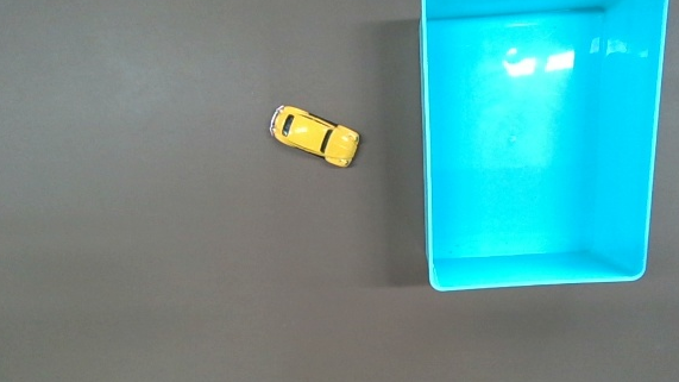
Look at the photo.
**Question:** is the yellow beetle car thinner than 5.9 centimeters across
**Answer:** yep

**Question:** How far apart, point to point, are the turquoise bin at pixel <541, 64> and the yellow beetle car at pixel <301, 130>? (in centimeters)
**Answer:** 30.4

